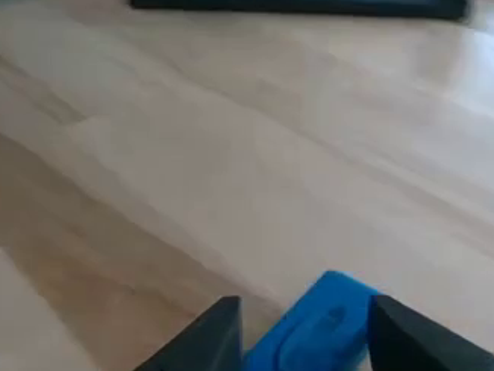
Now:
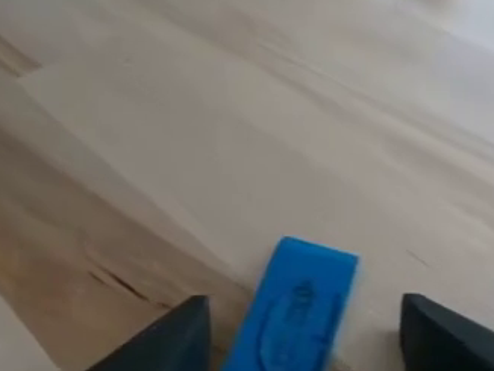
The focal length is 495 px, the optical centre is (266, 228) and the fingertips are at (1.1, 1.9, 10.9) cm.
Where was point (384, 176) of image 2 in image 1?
[403, 220]
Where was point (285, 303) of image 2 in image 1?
[315, 321]
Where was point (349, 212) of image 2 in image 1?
[372, 248]
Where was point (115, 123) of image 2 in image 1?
[154, 166]
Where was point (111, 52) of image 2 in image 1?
[150, 109]
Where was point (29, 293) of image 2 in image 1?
[72, 301]
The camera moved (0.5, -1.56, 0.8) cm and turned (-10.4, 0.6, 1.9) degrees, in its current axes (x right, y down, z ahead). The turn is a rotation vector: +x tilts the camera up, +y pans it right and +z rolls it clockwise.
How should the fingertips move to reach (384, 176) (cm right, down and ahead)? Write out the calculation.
Match in image 1: (403, 220)
Lens distortion: small
Corrected for the turn = (403, 220) rotated by (10.4, -0.6, -1.9) degrees = (398, 124)
Disparity in y = 124 − 176 = -52 px
Pixels from centre = 124 − 228 = -104 px
Depth = (focal length × move down − pixels from centre × move ahead) ÷ disparity = (495 × (-1.56) − (-104) × 0.8) ÷ (-52) = (-772.2 − (-83.2)) ÷ (-52) = -689 ÷ (-52) = 13.2 cm
Right of the camera = (x − centre x) × depth ÷ focal length = (384 − 266) × 13.2 ÷ 495 = 3.1 cm
Down from the camera = (y − centre y) × depth ÷ focal length = (176 − 228) × 13.2 ÷ 495 = -1.4 cm
From the fingertips = (right, down, depth) − fingertips = (3.1, -1.4, 13.2) − (1.1, 1.9, 10.9) = (2.0, -3.3, 2.3) cm
Is that point where the fingertips would close? no
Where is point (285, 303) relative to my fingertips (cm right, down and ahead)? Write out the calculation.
Match in image 1: (315, 321)
Lens distortion: small
Corrected for the turn = (315, 321) rotated by (10.4, -0.6, -1.9) degrees = (310, 228)
Disparity in y = 228 − 303 = -75 px
Pixels from centre = 228 − 228 = 0 px
Depth = (focal length × move down − pixels from centre × move ahead) ÷ disparity = (495 × (-1.56) − 0 × 0.8) ÷ (-75) = (-772.2 − 0) ÷ (-75) = -772.2 ÷ (-75) = 10.3 cm
Right of the camera = (x − centre x) × depth ÷ focal length = (285 − 266) × 10.3 ÷ 495 = 0.4 cm
Down from the camera = (y − centre y) × depth ÷ focal length = (303 − 228) × 10.3 ÷ 495 = 1.6 cm
From the fingertips = (right, down, depth) − fingertips = (0.4, 1.6, 10.3) − (1.1, 1.9, 10.9) = (-0.7, -0.3, -0.6) cm
Is that point where the fingertips would close? yes
